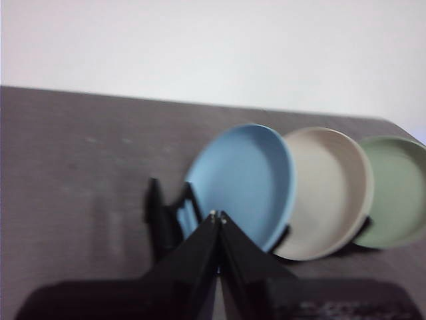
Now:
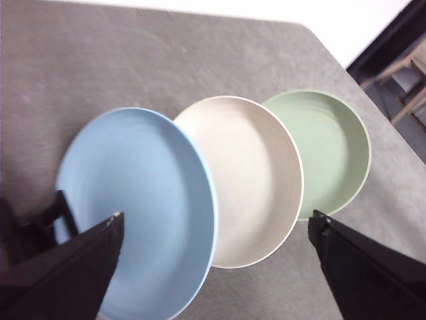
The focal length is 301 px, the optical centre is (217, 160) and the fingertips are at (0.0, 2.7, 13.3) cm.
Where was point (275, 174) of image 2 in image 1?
[352, 188]
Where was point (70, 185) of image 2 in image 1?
[197, 180]
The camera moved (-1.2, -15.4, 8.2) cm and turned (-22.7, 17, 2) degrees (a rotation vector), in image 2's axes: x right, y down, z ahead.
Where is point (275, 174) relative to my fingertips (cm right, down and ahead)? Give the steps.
Same point in image 1: (352, 188)
Lens distortion: small
Without the rotation = (352, 188) rotated by (22.7, -17, -2) degrees = (256, 65)
Disparity in y = 65 − 174 = -109 px
Pixels from centre = 65 − 160 = -95 px
Depth = (focal length × move down − pixels from centre × move ahead) ÷ disparity = (301 × (-15.4) − (-95) × 8.2) ÷ (-109) = (-4635.4 − (-779)) ÷ (-109) = -3856.4 ÷ (-109) = 35.4 cm
Right of the camera = (x − centre x) × depth ÷ focal length = (275 − 217) × 35.4 ÷ 301 = 6.8 cm
Down from the camera = (y − centre y) × depth ÷ focal length = (174 − 160) × 35.4 ÷ 301 = 1.6 cm
From the fingertips = (right, down, depth) − fingertips = (6.8, 1.6, 35.4) − (0.0, 2.7, 13.3) = (6.8, -1.1, 22.1) cm
Between the fingers? no
